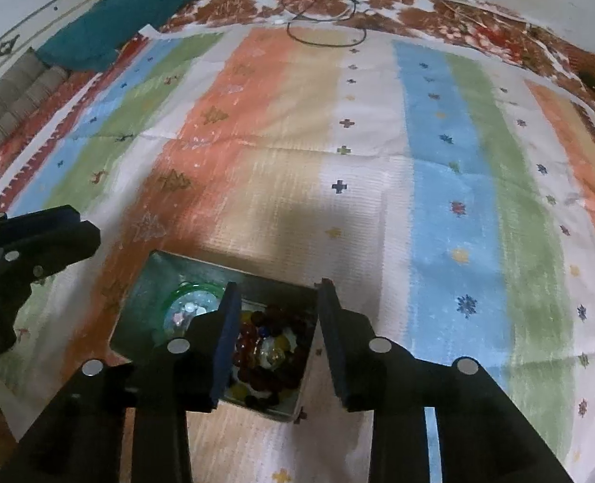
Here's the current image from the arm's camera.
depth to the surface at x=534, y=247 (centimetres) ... 26.6
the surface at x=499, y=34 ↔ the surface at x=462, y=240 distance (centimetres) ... 73.8
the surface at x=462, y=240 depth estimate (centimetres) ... 27.6
